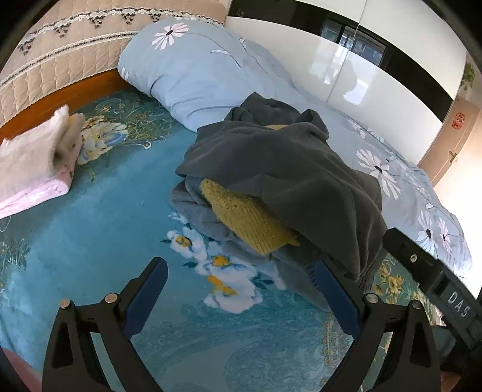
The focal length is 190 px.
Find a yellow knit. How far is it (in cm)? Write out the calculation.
Location: (250, 220)
Endpoints: (204, 179), (281, 247)
Size in the image = √((281 - 204)² + (247 - 179)²) = 103 px
Real size ≈ 13.4 cm
Distance = focal length · real size / size in the image = 190 · 13.4 / 103 = 24.7 cm
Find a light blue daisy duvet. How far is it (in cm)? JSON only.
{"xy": [196, 69], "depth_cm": 45.9}
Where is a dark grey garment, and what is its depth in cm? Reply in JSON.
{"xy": [286, 169], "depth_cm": 20.9}
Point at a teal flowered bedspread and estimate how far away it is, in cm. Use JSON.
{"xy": [90, 241], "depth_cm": 22.8}
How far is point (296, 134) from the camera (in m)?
0.275
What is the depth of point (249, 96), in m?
0.451
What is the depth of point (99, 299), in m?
0.181
